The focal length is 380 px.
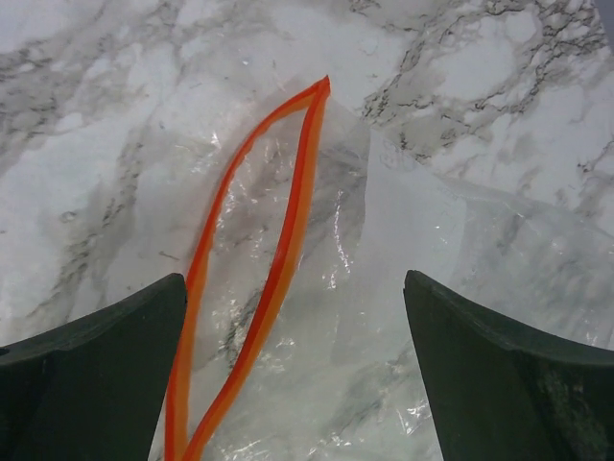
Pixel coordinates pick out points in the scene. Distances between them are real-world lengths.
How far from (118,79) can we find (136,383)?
0.154 meters

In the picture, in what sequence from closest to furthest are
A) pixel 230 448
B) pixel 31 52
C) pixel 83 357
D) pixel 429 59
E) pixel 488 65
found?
pixel 83 357
pixel 31 52
pixel 230 448
pixel 429 59
pixel 488 65

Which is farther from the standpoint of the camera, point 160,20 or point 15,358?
point 160,20

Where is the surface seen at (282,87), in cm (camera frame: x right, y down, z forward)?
(-1.6, -8.5, 22.2)

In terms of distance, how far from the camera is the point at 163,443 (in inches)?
8.47

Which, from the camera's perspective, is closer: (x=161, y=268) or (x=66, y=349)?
(x=66, y=349)

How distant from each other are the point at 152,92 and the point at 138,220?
0.221ft

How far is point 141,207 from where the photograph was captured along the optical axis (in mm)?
199

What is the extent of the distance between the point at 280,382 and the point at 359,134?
16.7 cm

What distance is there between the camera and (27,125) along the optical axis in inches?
6.96

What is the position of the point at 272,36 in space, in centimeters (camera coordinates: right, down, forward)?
(-2.1, -11.4, 21.7)

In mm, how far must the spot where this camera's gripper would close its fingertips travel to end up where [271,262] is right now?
82

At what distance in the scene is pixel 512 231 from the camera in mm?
306

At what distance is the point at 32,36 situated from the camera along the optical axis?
6.87 inches

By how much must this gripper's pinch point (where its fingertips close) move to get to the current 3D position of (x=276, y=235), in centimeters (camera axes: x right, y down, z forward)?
(-1.4, -1.8, 8.0)

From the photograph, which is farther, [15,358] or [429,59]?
[429,59]

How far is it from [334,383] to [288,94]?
0.189 metres

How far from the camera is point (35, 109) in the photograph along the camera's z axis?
0.178 meters

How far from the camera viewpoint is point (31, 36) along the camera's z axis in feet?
0.572

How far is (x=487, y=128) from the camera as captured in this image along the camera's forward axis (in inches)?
11.22

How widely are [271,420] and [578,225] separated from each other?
311 mm

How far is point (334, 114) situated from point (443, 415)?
181 millimetres

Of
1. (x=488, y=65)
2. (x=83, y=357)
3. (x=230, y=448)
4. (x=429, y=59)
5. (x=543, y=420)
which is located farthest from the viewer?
(x=488, y=65)

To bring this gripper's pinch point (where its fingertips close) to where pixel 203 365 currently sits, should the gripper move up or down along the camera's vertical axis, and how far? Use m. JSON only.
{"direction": "down", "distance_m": 0.058}

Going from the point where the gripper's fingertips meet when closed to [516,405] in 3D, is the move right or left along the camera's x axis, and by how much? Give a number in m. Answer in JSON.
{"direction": "right", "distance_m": 0.045}

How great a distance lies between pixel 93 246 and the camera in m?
0.192

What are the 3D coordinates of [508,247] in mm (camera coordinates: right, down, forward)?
(163, 12, 306)
